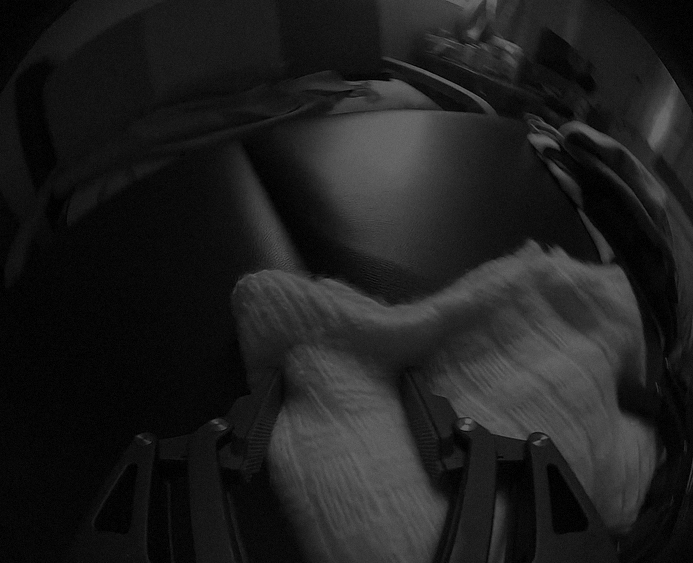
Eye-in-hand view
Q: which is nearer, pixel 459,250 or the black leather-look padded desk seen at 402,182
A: pixel 459,250
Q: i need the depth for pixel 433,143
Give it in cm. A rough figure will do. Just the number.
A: 29
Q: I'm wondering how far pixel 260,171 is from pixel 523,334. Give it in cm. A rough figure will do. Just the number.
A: 27
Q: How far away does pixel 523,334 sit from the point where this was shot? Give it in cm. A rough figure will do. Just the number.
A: 11
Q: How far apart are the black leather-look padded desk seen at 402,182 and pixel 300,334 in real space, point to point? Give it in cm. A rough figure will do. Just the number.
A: 19
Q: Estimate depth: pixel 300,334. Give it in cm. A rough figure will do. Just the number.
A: 12
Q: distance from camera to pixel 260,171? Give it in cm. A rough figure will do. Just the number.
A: 24
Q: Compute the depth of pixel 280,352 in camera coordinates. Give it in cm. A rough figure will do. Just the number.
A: 12
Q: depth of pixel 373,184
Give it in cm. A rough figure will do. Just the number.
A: 23
